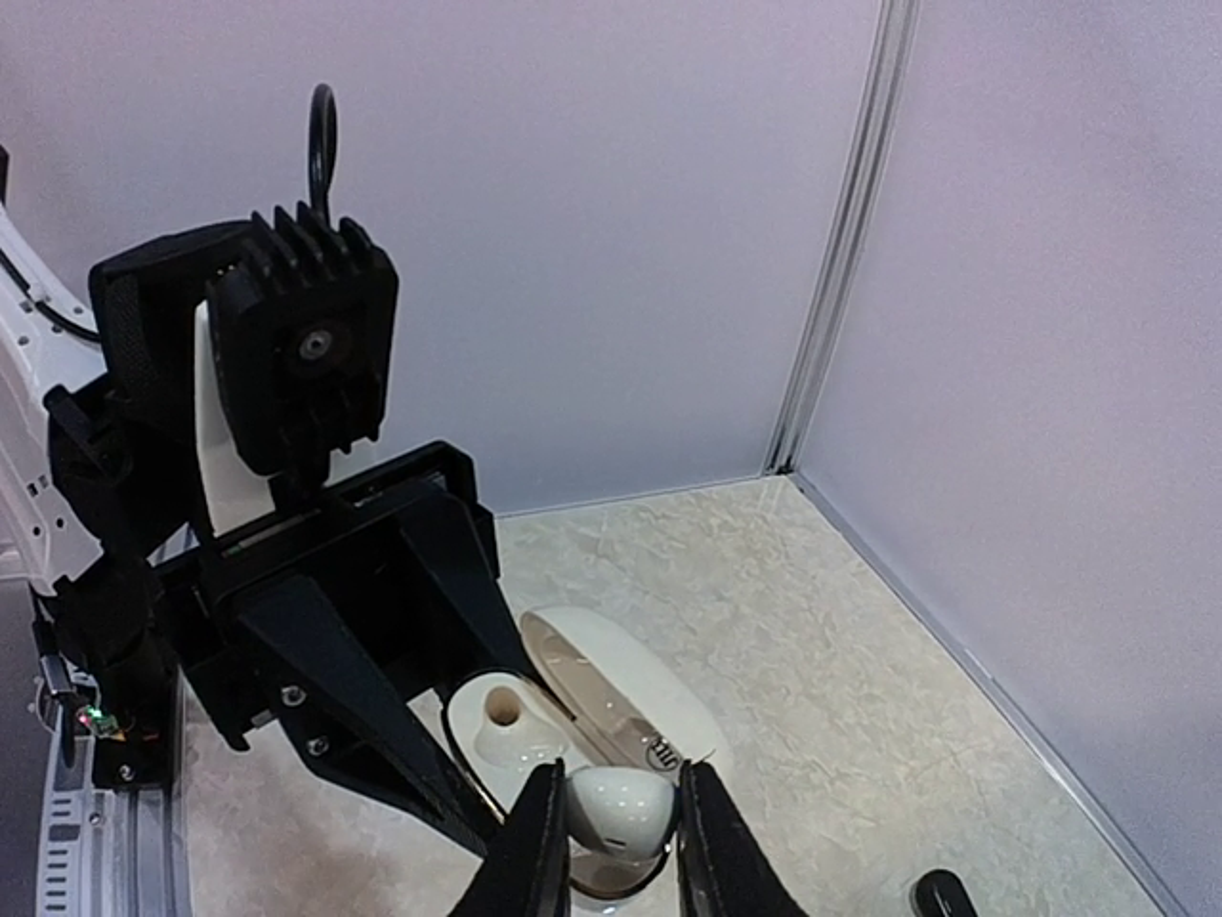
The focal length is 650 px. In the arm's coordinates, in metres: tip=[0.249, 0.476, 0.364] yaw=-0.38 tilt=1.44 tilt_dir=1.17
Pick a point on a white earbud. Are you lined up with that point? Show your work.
White earbud: pixel (621, 807)
Spot straight below the gripper: (621, 791)
Gap right in the image ≈ -0.001 m
Gap up in the image ≈ -0.008 m
Image right, in the arm's axes = (cos(yaw), sin(yaw)) = (cos(-0.38), sin(-0.38)) = (0.929, -0.371)
Image up, in the arm's axes = (-sin(yaw), cos(yaw)) = (0.371, 0.929)
Move = gap right × image right + gap up × image up = -0.001 × (0.929, -0.371) + (-0.008) × (0.371, 0.929) = (-0.004, -0.007) m
Goal = tip + move = (0.249, 0.476) + (-0.004, -0.007) = (0.245, 0.469) m
Distance to move = √((-0.004)² + (-0.007)²) = 0.008 m
Lined up (within 0.02 m)? 0.008 < 0.02, so yes
